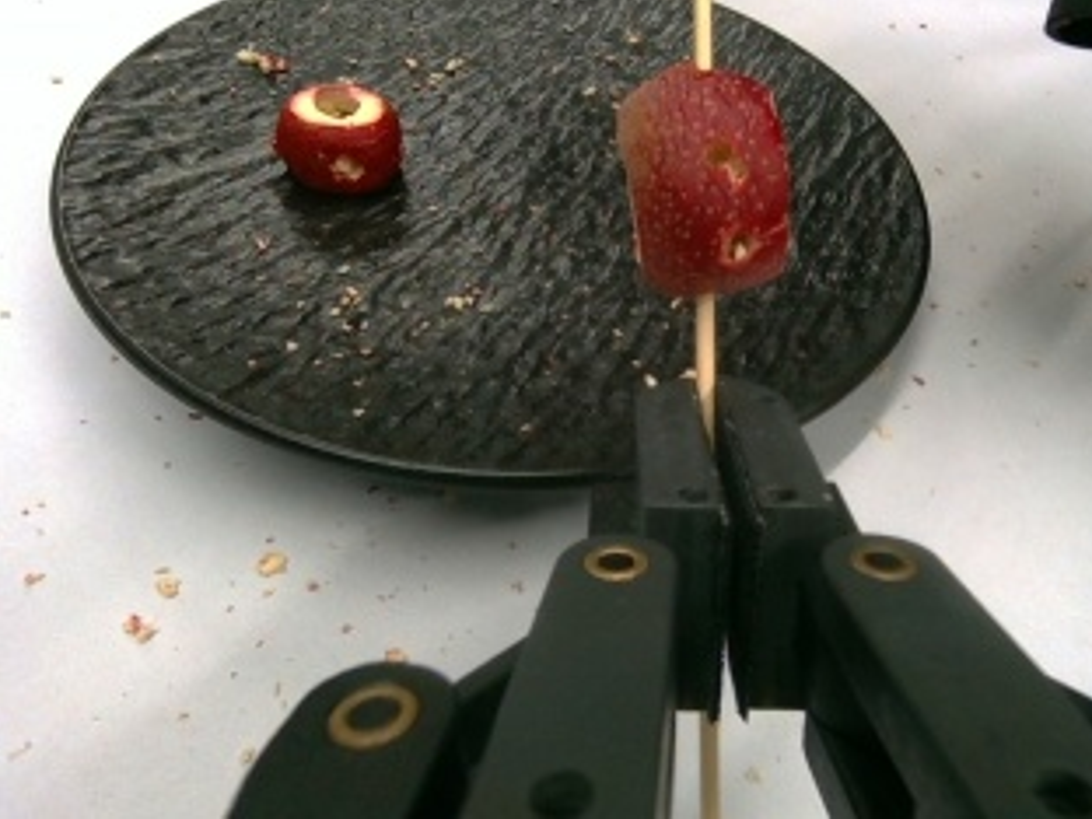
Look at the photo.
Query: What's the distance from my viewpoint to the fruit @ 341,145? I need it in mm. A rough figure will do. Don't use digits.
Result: one hundred eighty millimetres
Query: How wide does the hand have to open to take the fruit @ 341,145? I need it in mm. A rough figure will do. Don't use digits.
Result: twenty-nine millimetres
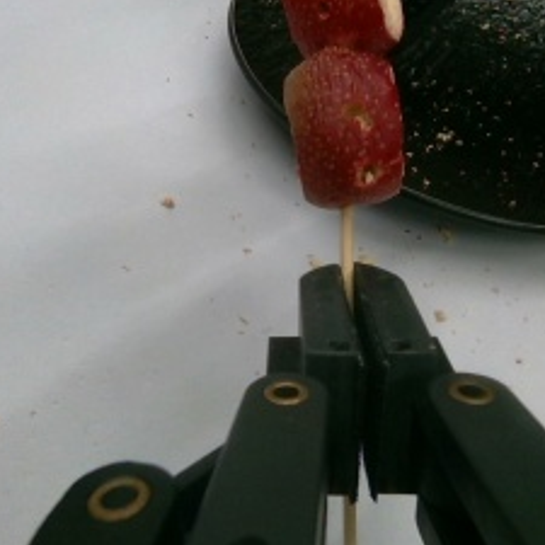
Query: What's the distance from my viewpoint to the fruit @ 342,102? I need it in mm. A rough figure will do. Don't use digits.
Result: eighty-six millimetres
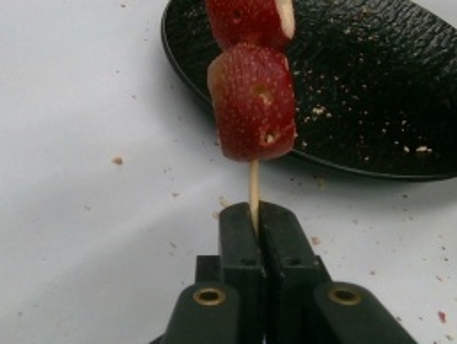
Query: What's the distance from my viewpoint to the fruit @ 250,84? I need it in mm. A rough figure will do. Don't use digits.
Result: eighty-eight millimetres
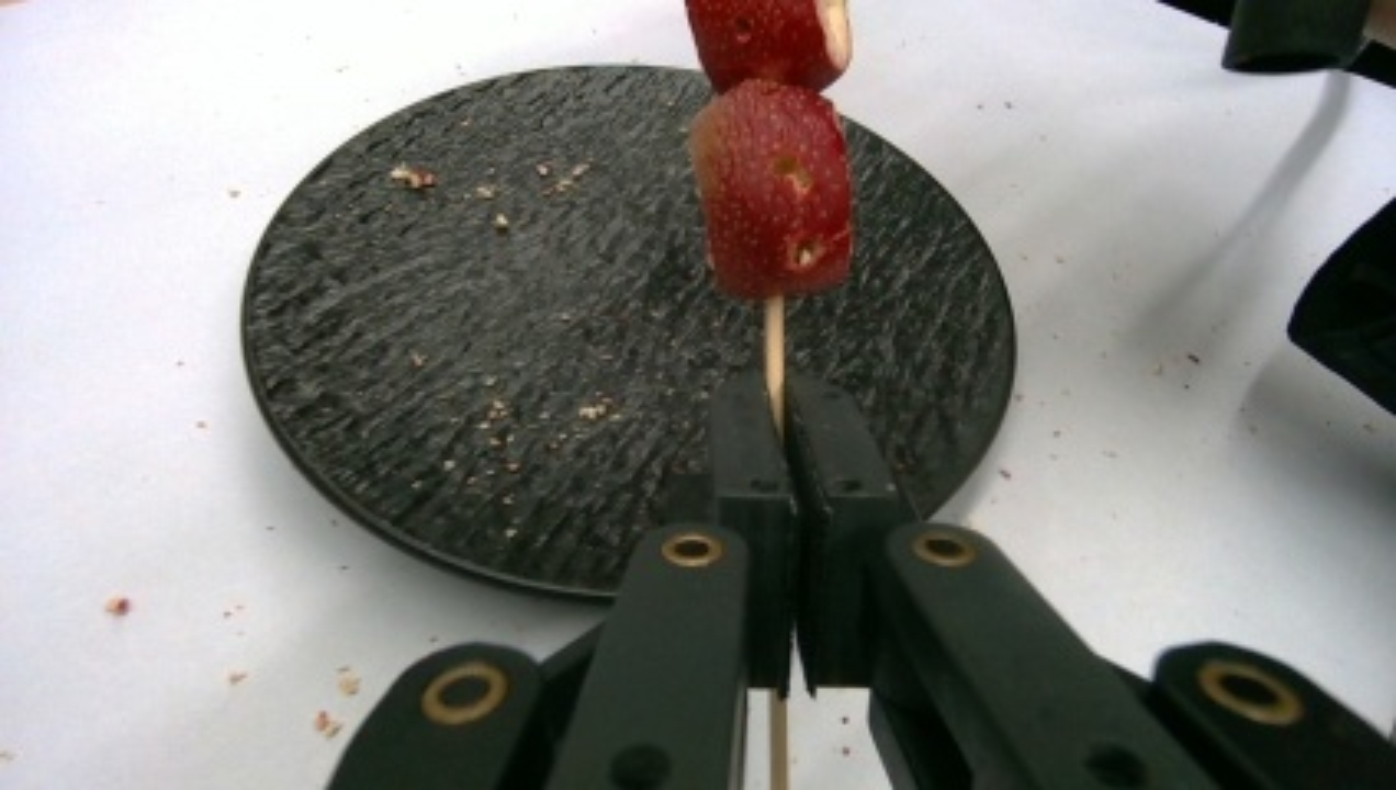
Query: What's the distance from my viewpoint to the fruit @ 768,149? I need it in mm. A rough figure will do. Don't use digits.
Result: eighty-nine millimetres
